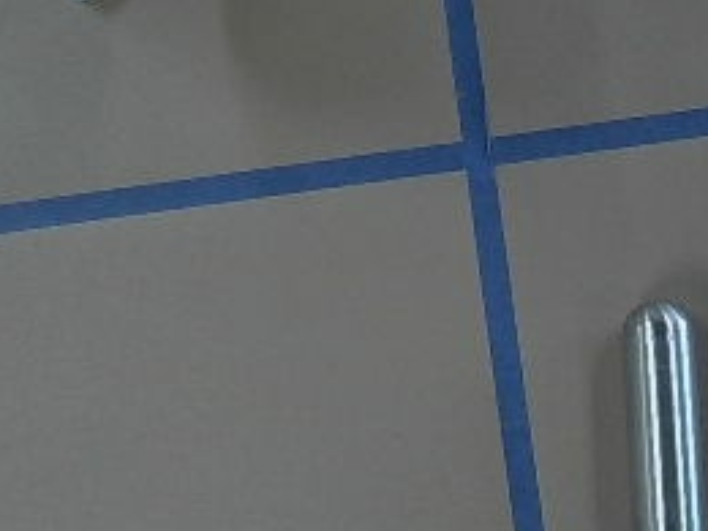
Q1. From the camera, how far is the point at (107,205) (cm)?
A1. Its depth is about 45.3 cm.

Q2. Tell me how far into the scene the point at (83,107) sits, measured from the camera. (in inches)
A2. I'd say 18.0 in.

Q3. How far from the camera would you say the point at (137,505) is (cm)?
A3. Close to 44.3 cm.

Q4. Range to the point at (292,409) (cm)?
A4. 43.8 cm or so.

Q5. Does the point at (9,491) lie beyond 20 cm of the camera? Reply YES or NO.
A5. YES

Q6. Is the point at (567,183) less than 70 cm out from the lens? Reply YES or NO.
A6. YES

